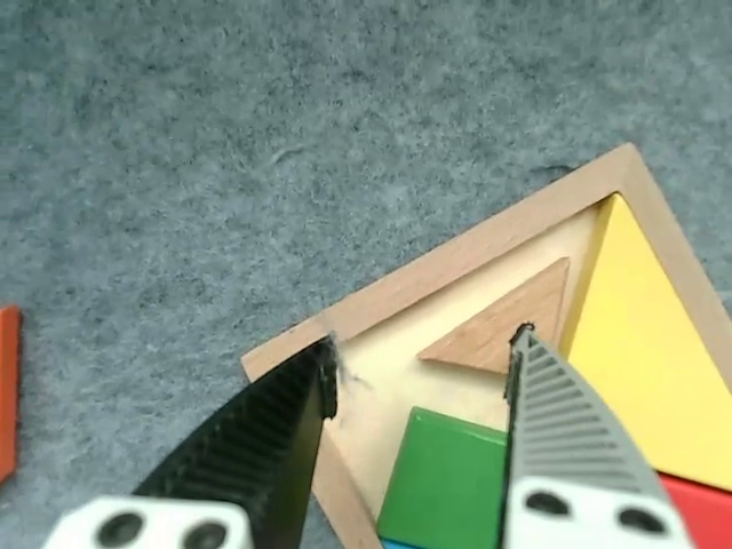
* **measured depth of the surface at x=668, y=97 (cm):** 14.7
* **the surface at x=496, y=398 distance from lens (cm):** 14.8
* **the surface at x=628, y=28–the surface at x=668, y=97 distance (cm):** 2.3
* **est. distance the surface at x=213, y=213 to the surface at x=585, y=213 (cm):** 10.5
